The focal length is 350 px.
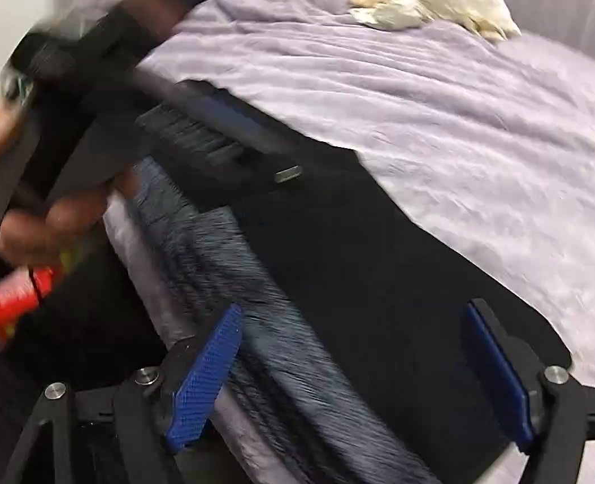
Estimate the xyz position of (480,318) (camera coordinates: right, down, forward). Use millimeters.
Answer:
(53, 24, 91)

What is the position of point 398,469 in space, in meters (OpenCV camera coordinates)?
(0.047, 0.119, 0.146)

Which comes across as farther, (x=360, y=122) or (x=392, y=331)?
(x=360, y=122)

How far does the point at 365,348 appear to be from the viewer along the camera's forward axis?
193mm

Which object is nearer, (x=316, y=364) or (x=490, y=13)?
(x=316, y=364)

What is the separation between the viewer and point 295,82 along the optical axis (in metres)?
0.469

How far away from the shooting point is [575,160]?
0.354 metres

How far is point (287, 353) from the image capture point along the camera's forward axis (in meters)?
0.192

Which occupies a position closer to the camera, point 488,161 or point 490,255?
point 490,255

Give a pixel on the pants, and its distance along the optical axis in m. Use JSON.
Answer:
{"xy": [387, 269], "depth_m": 0.231}

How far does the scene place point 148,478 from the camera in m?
0.049

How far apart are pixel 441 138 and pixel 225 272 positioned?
0.999 feet

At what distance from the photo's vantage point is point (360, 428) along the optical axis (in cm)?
16.2

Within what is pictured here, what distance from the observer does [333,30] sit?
66.7 centimetres

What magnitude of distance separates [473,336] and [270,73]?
0.496 meters

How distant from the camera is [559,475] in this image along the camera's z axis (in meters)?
0.038

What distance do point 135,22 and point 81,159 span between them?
6.2 centimetres

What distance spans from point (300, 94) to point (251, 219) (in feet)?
0.860
